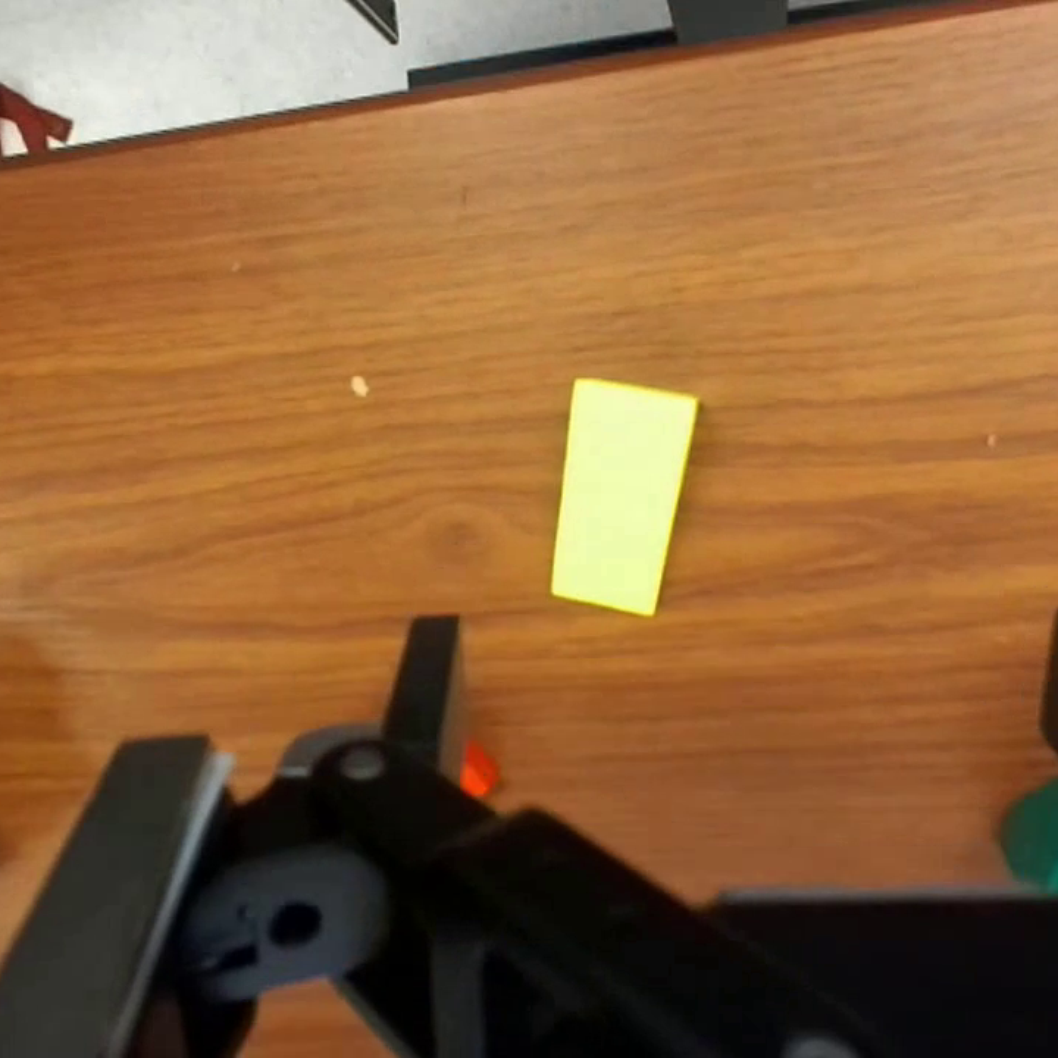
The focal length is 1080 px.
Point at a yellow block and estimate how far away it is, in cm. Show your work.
Position in the image: (632, 420)
Opposite edges: (600, 604), (637, 387)
Apparent span = sqrt((637 - 600)^2 + (604 - 387)^2) = 220 px
Actual span: about 6.3 cm
Distance = focal length * actual span / apparent span = 1080 * 6.3 / 220 = 30.9 cm
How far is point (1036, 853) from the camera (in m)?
0.267
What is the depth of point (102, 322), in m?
0.329
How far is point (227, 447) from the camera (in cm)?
32.9
